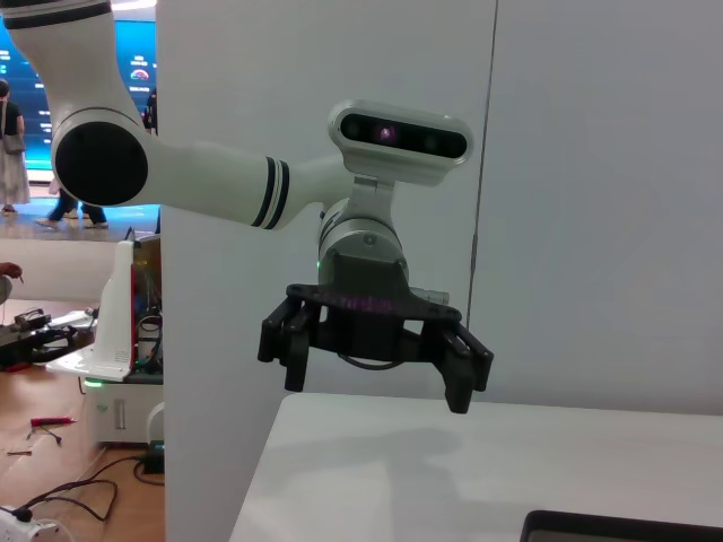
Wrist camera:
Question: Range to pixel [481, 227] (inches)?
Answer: 33.6 in

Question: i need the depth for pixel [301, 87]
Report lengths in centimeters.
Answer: 82.4 cm

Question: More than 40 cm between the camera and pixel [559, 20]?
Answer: yes

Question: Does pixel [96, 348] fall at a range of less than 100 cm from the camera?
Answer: no

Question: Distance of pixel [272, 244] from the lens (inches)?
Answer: 34.0 in

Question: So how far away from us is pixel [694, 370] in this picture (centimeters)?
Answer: 89.3 cm

